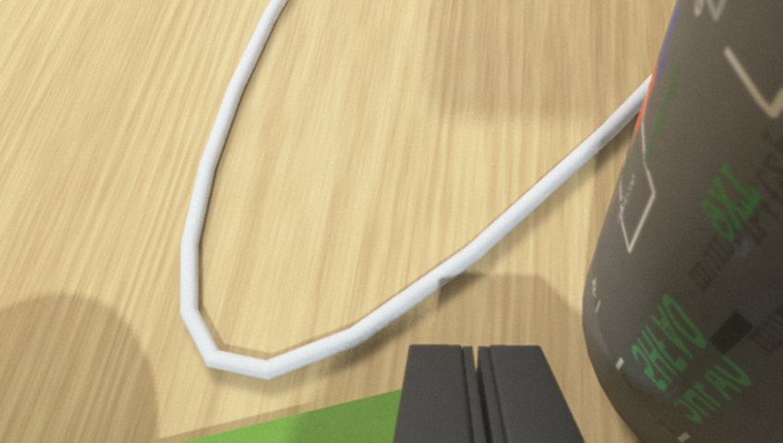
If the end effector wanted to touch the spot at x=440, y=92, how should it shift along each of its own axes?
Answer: 3 millimeters left, 31 millimeters up and 77 millimeters forward, relative to the hand.
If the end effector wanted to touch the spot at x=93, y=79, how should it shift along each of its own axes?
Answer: 96 millimeters left, 30 millimeters up and 93 millimeters forward, relative to the hand.
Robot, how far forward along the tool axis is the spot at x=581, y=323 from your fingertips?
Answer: About 27 millimeters along the axis.
